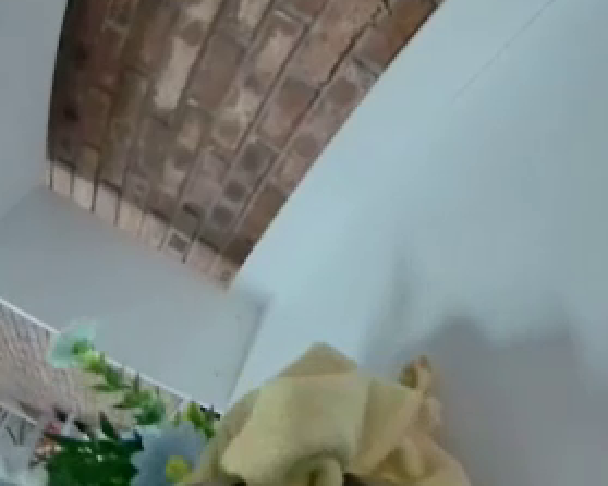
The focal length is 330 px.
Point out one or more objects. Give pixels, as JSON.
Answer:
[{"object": "flowers", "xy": [116, 458]}]

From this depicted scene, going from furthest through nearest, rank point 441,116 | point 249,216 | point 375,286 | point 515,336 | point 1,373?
point 1,373, point 249,216, point 441,116, point 375,286, point 515,336

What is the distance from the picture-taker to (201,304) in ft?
1.913

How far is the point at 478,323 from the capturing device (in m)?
0.168

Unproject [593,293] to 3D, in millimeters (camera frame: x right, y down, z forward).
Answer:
(129, 16, 119)

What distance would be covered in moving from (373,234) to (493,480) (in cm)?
27.8

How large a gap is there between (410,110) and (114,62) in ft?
1.514

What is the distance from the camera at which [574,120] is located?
0.598 ft

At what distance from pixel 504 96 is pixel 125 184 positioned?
25.13 inches

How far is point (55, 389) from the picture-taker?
1.496 metres

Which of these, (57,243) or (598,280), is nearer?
(598,280)

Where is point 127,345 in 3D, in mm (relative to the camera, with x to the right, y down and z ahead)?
(-278, 152, 459)

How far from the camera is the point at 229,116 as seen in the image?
0.520 meters

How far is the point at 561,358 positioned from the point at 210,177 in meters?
0.573

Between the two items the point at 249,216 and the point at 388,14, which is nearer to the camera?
the point at 388,14

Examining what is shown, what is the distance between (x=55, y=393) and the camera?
155.4 centimetres

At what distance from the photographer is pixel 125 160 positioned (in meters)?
0.592

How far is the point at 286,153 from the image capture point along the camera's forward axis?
54.1 centimetres
